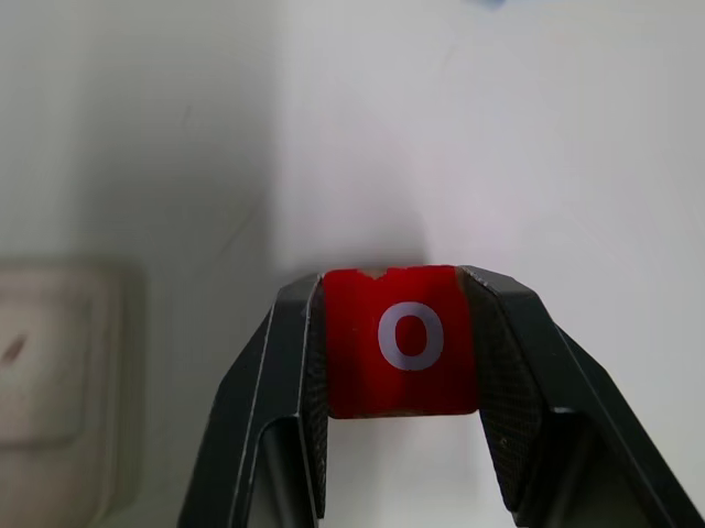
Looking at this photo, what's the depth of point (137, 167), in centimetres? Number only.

12.0

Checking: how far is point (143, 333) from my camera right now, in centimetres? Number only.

10.7

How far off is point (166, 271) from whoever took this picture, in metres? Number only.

0.114

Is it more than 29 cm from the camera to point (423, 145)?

no

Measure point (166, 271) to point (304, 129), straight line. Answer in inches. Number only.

2.2

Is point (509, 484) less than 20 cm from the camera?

yes

